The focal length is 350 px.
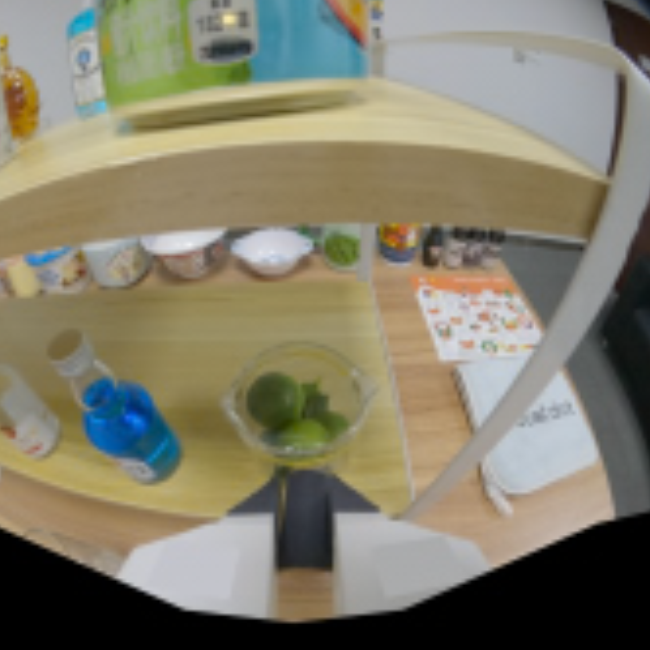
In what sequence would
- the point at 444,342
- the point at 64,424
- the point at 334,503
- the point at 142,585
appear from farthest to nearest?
the point at 444,342, the point at 64,424, the point at 334,503, the point at 142,585

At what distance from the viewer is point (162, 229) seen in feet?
0.13

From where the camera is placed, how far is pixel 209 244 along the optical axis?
487 mm

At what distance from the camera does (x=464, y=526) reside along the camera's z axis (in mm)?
281

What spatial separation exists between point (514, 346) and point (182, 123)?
0.52 meters

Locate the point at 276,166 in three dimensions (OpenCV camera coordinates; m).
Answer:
(-0.005, -0.018, 0.036)

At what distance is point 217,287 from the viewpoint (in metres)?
0.28

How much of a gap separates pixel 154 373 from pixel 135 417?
0.298 feet

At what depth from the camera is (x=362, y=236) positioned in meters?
0.26

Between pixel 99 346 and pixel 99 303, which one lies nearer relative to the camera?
pixel 99 346

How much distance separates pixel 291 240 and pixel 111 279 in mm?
323

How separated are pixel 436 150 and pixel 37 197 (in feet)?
0.18

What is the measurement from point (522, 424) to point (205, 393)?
34.6 centimetres

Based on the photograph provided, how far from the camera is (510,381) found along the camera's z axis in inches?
15.30

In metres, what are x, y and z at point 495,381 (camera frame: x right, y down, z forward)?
(0.214, 0.071, 0.388)

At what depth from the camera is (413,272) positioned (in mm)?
578

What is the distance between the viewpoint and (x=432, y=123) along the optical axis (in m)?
0.04

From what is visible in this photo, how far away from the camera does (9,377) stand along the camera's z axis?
130 millimetres

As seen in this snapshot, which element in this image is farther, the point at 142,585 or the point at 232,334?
the point at 232,334

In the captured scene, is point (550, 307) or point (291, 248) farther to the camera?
point (550, 307)

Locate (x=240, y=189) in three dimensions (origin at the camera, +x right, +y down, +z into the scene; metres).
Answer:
(-0.010, -0.016, 0.037)

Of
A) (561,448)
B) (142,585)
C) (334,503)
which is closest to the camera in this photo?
(142,585)

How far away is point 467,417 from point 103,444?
374 mm
